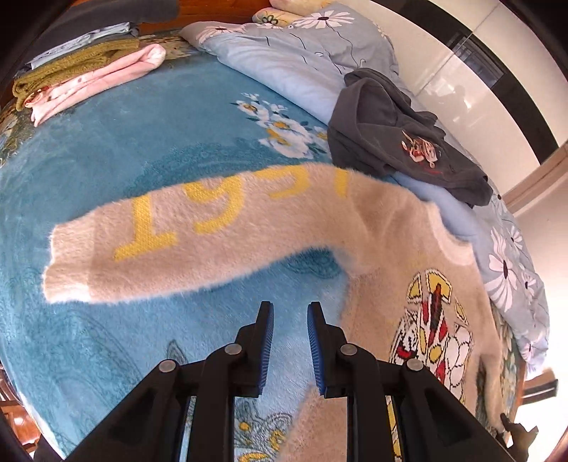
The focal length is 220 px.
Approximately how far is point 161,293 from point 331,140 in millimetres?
295

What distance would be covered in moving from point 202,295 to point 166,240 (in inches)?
1.99

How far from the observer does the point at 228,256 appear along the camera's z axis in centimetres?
14.4

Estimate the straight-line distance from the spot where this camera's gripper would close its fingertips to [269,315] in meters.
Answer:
0.03

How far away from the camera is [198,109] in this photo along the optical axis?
0.830 feet

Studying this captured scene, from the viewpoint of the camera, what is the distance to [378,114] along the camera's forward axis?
0.28 m

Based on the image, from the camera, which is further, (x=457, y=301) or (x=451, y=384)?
(x=457, y=301)

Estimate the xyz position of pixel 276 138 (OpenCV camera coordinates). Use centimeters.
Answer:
(-1.6, -15.7, 27.8)

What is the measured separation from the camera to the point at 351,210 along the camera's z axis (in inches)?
7.74

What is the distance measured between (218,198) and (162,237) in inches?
2.19

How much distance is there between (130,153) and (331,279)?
261 millimetres

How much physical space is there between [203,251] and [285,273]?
0.247 feet

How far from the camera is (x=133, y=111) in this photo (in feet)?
0.68

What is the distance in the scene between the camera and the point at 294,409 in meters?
0.14

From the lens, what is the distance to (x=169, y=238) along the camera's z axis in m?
0.15

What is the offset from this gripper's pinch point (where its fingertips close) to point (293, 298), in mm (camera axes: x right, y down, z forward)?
(5, 6, 52)

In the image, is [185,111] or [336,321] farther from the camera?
[185,111]

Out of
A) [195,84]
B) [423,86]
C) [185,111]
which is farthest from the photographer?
[423,86]

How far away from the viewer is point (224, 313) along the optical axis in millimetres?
156

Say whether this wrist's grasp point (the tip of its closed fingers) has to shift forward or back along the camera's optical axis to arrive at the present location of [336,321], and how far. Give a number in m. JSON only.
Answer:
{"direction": "forward", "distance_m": 0.056}

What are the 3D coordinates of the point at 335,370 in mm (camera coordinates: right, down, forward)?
(17, 44, 69)

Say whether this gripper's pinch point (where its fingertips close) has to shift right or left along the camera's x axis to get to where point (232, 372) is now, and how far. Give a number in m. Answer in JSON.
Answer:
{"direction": "left", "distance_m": 0.019}

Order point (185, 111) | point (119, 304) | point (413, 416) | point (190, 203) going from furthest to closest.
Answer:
point (185, 111) → point (190, 203) → point (119, 304) → point (413, 416)

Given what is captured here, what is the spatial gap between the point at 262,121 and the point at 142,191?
208 mm

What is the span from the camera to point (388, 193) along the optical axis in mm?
242

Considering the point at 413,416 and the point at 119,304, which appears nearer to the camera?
the point at 413,416

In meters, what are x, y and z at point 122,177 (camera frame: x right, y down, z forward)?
(-0.171, -0.075, 0.167)
